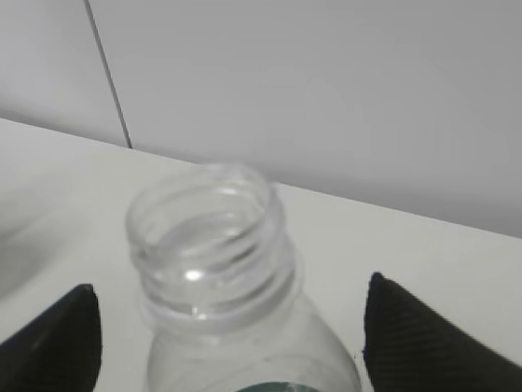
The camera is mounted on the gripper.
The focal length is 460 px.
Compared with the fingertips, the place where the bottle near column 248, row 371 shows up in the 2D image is lower.
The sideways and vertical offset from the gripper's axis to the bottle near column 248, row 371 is 10 millimetres right and 117 millimetres down.
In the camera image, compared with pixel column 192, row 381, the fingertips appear higher.
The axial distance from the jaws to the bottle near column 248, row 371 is 96 millimetres.
